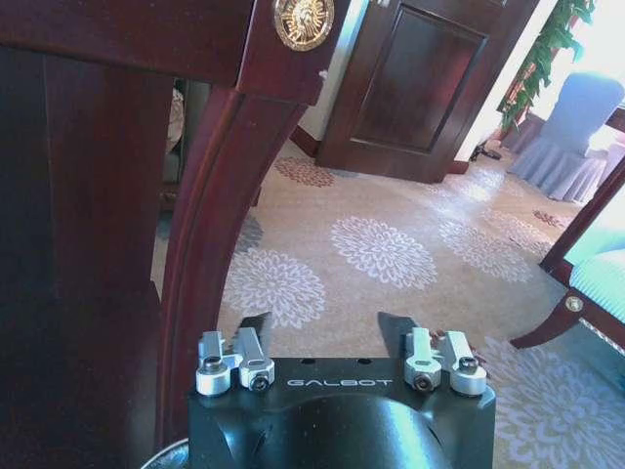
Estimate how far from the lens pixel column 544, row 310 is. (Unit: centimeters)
Its depth is about 149.1 cm.
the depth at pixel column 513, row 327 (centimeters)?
Depth: 132.0 cm.
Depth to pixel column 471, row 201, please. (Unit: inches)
Pixel column 471, row 201 sits about 88.4 in away.
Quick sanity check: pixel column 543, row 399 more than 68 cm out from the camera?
yes
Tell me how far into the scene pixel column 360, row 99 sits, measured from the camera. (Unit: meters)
Somewhere near 1.840 m.
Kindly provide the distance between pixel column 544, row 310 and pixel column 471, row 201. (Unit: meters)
My estimate is 0.905 m.
